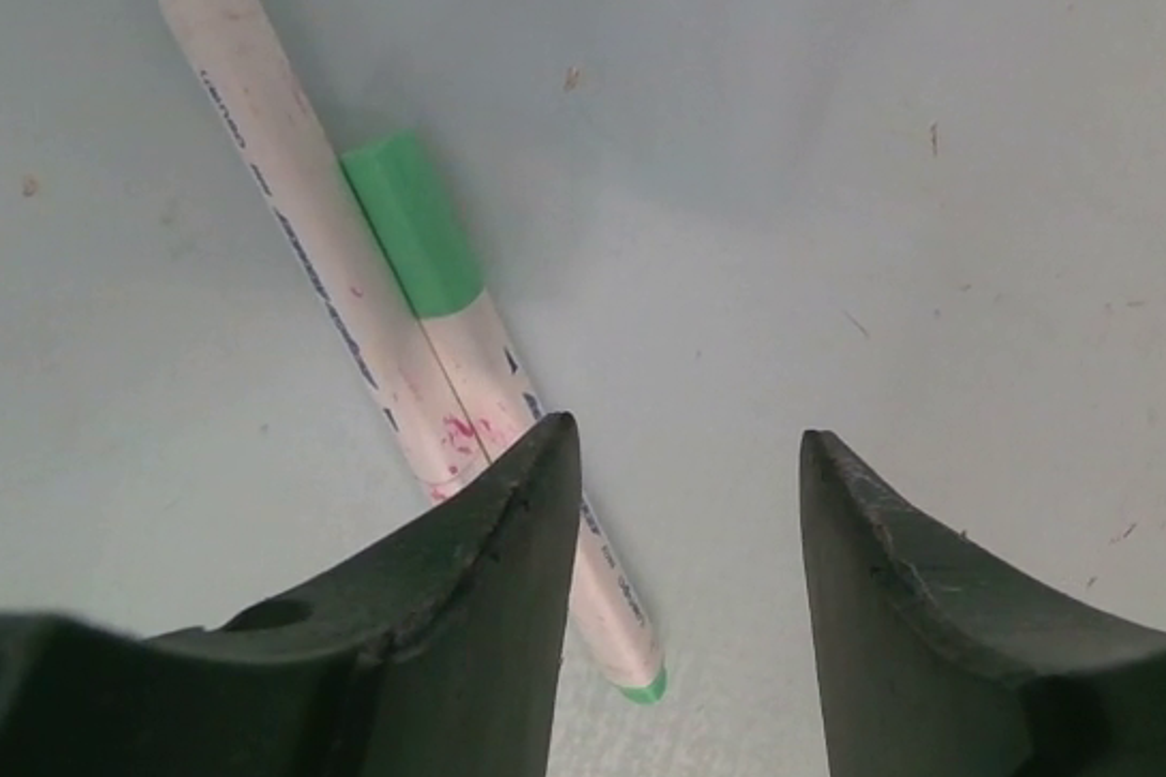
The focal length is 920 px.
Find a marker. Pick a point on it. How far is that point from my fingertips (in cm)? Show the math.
Where the fingertips would meet: at (684, 447), depth ≈ 14.9 cm
Marker: at (219, 24), depth ≈ 13.3 cm
Ahead = object depth - fingertip depth = 13.3 - 14.9 = -1.6 cm
Right of the fingertips ≈ -6.8 cm
Down from the fingertips ≈ -6.3 cm
Total distance = √(ahead² + right² + down²) = √((-1.6)² + (-6.8)² + (-6.3)²) = 9.4 cm
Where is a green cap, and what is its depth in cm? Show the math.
Location: (390, 172)
Edge pixels: (376, 144), (458, 309)
Size in pixels = √((458 - 376)² + (309 - 144)²) = 184 px
Physical size ≈ 3.0 cm
Distance = focal length · physical size / size in pixels = 920 · 3.0 / 184 = 15.0 cm
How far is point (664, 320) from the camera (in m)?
0.18
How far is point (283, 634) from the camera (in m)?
0.07
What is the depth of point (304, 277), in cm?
15.5
